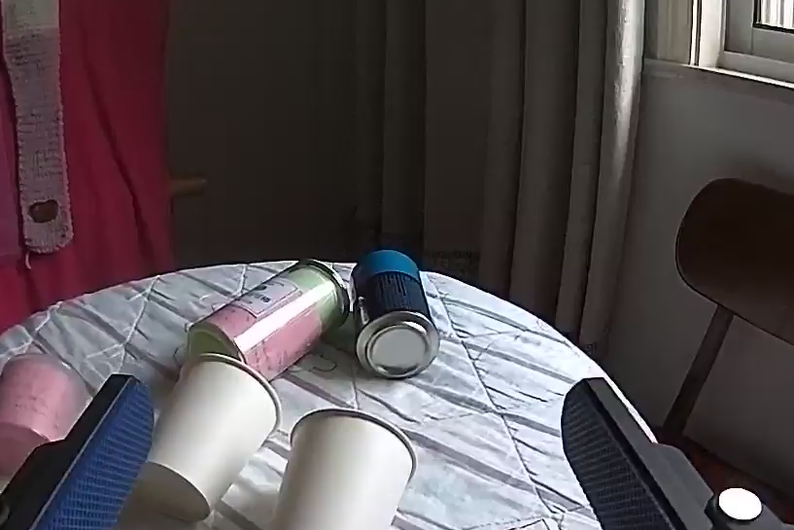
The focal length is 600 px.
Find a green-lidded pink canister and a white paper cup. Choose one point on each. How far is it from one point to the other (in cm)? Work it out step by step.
Green-lidded pink canister: at (276, 322), depth ~ 44.5 cm
White paper cup: at (352, 462), depth ~ 28.7 cm
Offset in the image plane ~ 7.4 cm
Depth offset = 44.5 - 28.7 = 15.8 cm
Distance = sqrt(offset in the image plane**2 + depth offset**2) = sqrt(7.4**2 + 15.8**2) = 17.4 cm
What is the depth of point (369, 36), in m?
1.338
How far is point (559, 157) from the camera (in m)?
0.950
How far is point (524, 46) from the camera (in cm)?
97.2
